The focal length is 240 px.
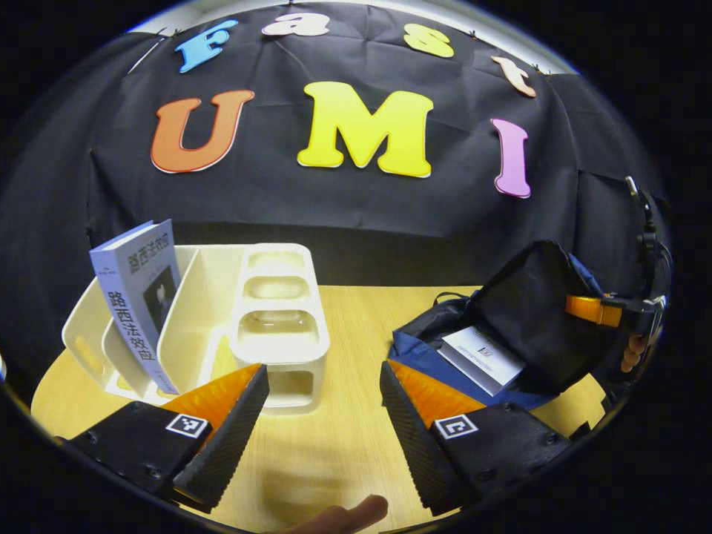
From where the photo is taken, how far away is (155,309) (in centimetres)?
18.3

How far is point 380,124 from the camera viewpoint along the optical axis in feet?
1.61

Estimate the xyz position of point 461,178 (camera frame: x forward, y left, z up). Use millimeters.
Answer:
(554, -296, 271)

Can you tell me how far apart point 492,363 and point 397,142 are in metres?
0.58

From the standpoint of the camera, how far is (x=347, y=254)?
1.989 feet

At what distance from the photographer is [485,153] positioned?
520 mm

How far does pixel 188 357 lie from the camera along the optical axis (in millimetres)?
223

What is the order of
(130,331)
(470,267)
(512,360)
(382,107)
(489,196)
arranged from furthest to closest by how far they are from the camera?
(470,267), (489,196), (382,107), (512,360), (130,331)

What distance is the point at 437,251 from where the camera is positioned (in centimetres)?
63.8

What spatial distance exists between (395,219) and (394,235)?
1.91 inches

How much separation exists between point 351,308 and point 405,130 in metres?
0.53

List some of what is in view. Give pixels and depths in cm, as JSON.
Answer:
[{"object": "wooden tabletop", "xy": [342, 437], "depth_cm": 20.1}, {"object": "cream bookshelf", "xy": [268, 326], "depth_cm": 22.5}, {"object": "dark blue schoolbag", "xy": [505, 334], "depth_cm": 33.1}]

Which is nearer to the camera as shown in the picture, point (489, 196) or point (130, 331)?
point (130, 331)

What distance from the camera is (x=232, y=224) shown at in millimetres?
519

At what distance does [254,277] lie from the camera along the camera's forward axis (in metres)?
0.27

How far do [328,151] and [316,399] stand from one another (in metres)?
0.57

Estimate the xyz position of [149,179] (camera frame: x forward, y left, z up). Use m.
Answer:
(0.408, 0.553, 0.284)

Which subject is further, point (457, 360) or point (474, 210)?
point (474, 210)
